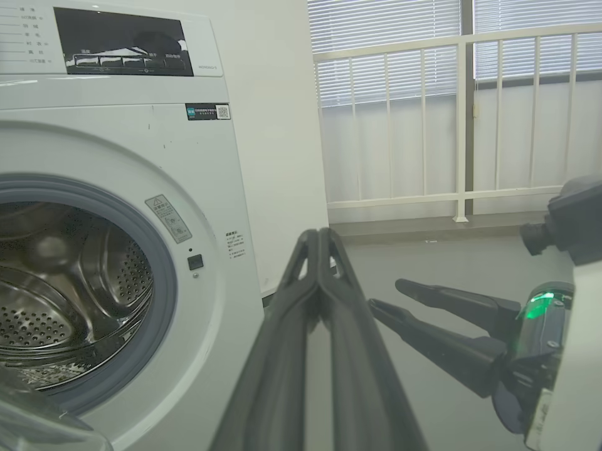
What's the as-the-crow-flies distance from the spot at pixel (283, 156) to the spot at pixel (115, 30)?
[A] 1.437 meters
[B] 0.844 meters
[B] 0.844 meters
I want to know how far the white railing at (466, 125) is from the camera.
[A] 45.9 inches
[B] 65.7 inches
[B] 65.7 inches
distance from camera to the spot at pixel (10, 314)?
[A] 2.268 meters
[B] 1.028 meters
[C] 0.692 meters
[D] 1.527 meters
[C] 0.692 meters
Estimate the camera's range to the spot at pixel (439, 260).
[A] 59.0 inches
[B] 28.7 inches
[A] 59.0 inches
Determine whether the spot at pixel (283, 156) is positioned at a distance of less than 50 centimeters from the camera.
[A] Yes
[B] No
[B] No
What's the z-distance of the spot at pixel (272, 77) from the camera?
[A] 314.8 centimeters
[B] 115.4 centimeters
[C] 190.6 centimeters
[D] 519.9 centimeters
[B] 115.4 centimeters
